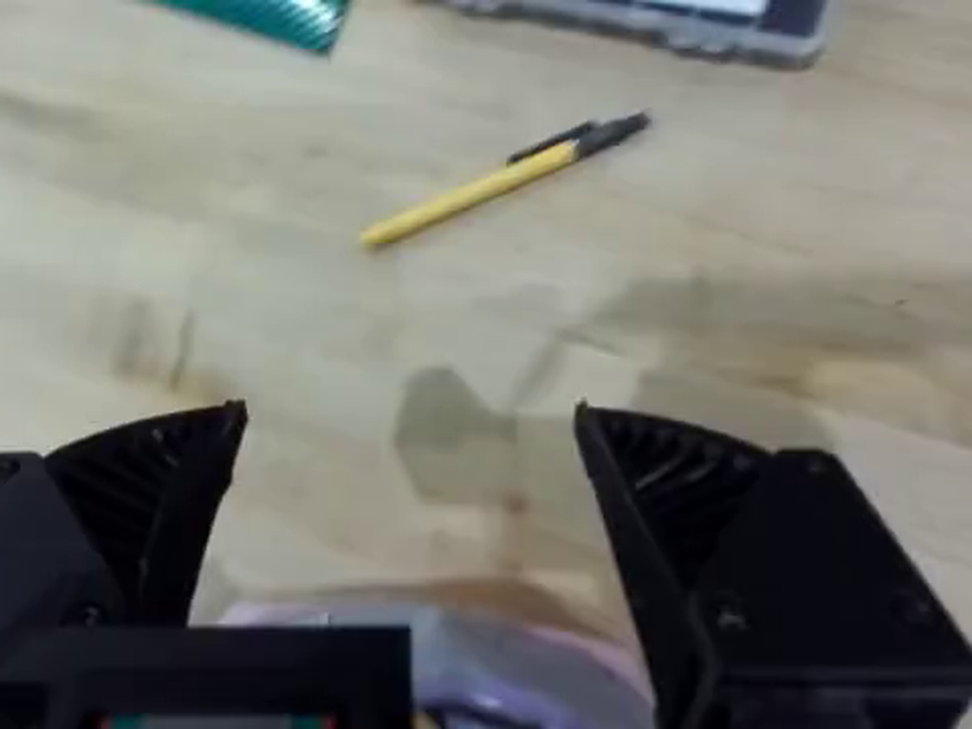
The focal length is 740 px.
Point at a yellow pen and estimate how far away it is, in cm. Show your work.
Location: (588, 138)
Edges: (361, 237), (644, 115)
Apparent size = √((644 − 361)² + (237 − 115)²) = 308 px
Actual size ≈ 14.6 cm
Distance = focal length × actual size / apparent size = 740 × 14.6 / 308 = 35.1 cm
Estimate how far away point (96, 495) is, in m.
0.142
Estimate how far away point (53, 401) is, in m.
0.439
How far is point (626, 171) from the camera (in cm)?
34.7
